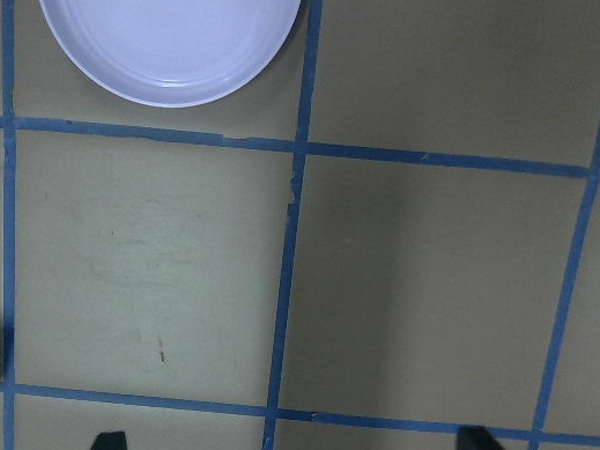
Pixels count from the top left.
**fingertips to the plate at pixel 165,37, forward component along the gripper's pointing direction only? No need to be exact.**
11 in

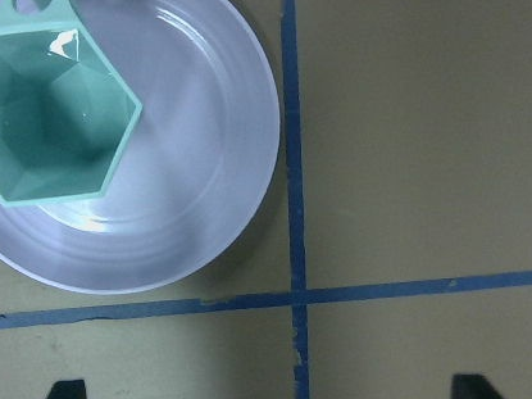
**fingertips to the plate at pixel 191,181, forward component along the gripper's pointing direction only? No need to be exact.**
8 in

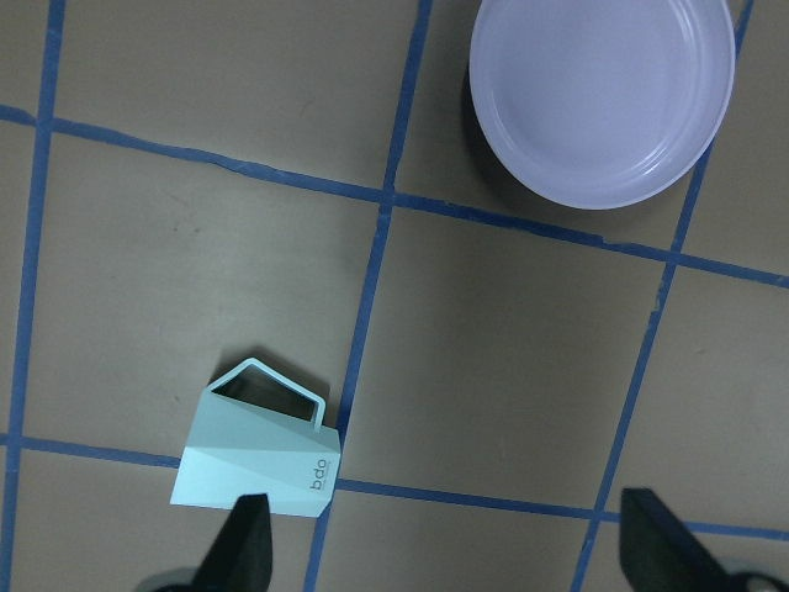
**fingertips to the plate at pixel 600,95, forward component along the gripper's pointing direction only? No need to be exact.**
12 in

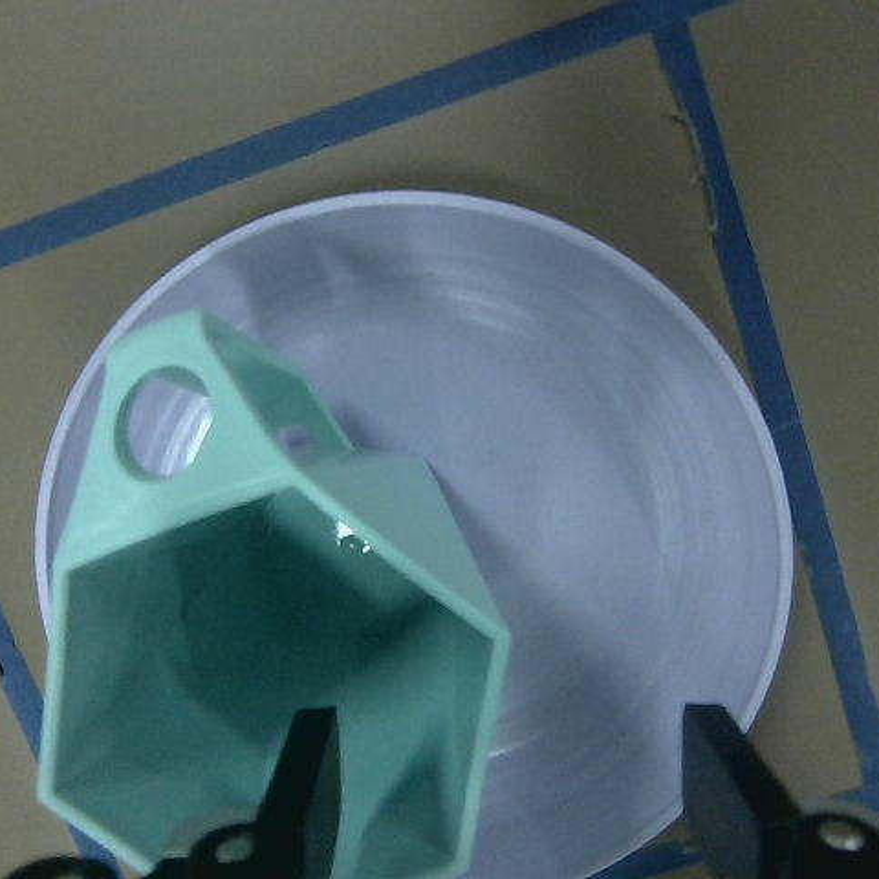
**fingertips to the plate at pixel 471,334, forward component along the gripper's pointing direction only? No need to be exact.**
3 in

